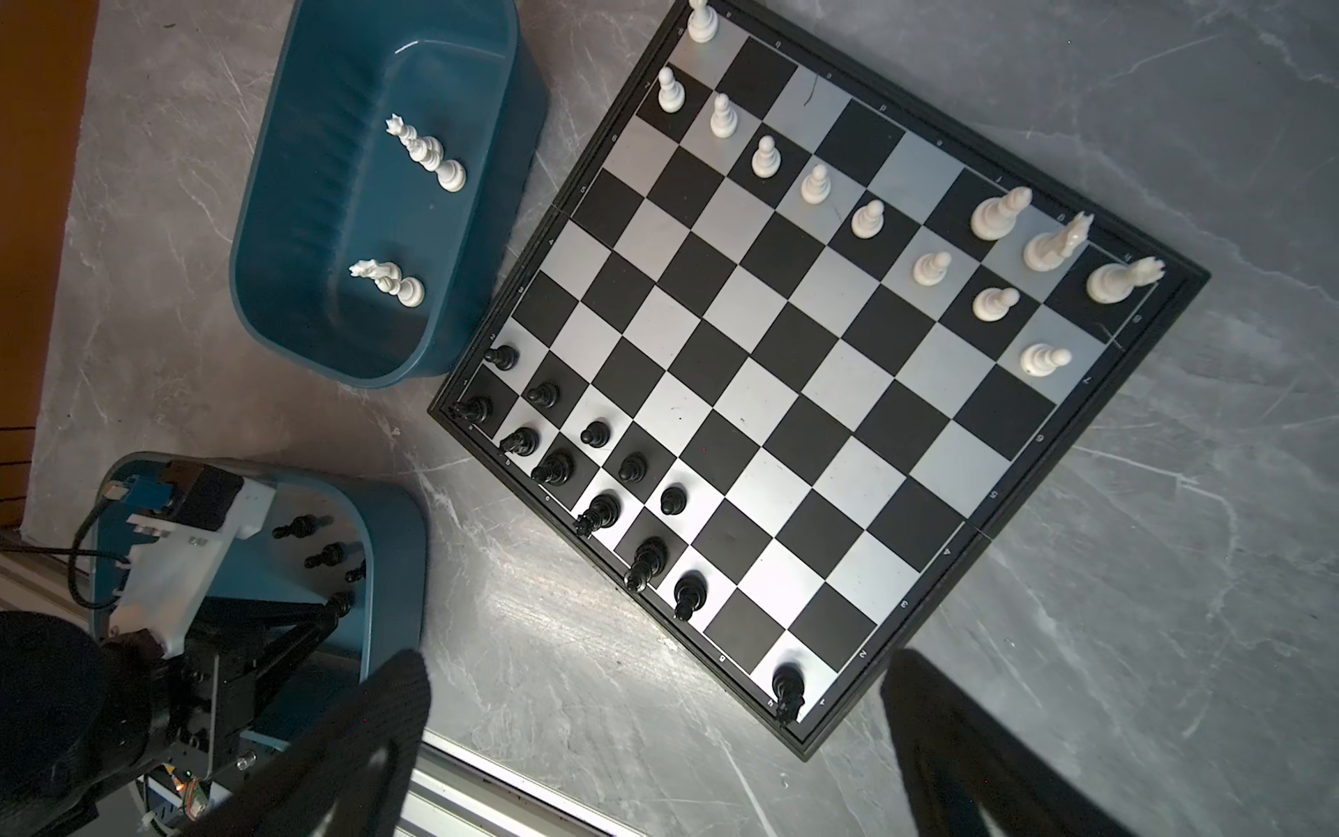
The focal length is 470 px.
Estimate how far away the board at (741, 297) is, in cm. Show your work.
Physical span ≈ 31.5 cm
Opposite edges: (578, 162), (1007, 517)
Span in the image = sqrt((1007 - 578)^2 + (517 - 162)^2) = 557 px
Depth = focal length * physical span / span in the image = 470 * 31.5 / 557 = 26.6 cm
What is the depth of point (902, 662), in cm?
8.9
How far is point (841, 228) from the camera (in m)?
0.267
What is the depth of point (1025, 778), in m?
0.062
